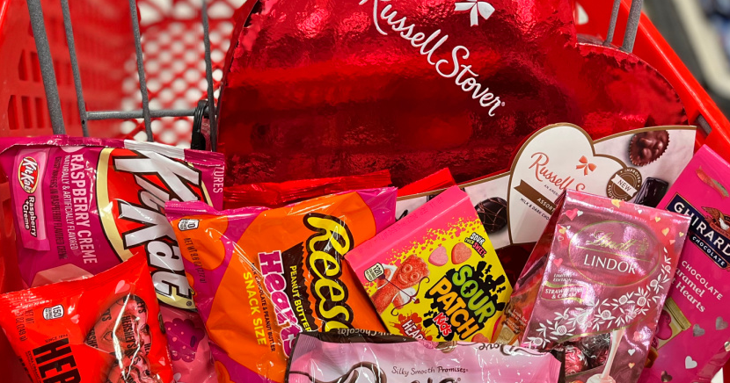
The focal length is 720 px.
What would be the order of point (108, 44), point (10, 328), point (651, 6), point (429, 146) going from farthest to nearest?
1. point (651, 6)
2. point (108, 44)
3. point (429, 146)
4. point (10, 328)

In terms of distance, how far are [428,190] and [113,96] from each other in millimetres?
845

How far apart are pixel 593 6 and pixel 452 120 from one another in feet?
1.04

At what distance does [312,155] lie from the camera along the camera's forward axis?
31.3 inches

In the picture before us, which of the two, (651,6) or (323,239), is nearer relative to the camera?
(323,239)

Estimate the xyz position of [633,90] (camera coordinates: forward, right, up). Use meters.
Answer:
(0.80, 0.30, 0.11)

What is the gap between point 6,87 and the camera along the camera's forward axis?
0.78 metres

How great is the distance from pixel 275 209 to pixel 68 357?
0.24 m

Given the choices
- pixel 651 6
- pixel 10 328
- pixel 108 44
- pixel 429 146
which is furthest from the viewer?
pixel 651 6

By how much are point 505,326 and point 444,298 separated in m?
0.08

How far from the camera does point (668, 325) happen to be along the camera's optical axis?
78cm

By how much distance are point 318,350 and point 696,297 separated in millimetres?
397

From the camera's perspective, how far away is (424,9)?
2.37ft

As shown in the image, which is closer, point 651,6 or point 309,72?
point 309,72

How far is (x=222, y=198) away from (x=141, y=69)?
0.52 ft

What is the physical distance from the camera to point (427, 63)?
2.46 feet

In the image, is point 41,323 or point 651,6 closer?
point 41,323

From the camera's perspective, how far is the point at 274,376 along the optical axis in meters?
0.74

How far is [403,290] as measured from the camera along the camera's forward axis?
29.3 inches

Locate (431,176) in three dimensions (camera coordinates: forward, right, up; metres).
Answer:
(0.79, 0.07, 0.02)

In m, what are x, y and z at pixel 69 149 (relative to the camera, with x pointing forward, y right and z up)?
(0.72, -0.30, 0.04)

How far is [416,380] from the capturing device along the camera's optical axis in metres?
0.69

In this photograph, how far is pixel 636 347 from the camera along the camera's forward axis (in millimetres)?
753
